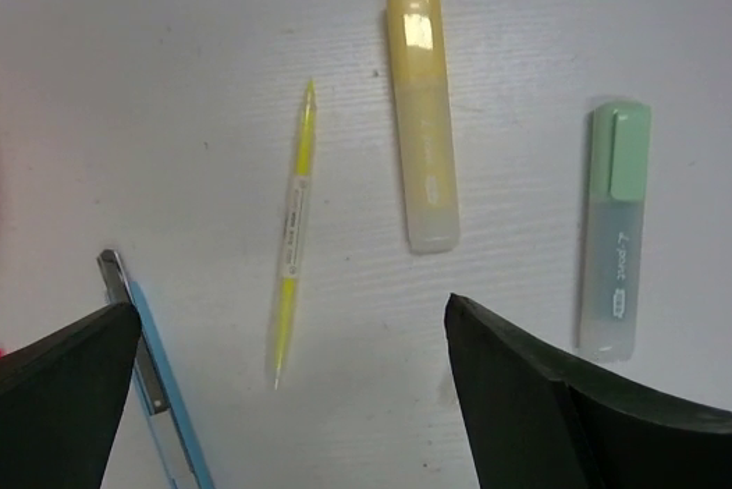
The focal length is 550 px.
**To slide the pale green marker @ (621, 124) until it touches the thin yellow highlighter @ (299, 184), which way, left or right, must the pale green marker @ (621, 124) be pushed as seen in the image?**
left

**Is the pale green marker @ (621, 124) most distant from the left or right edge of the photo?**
left

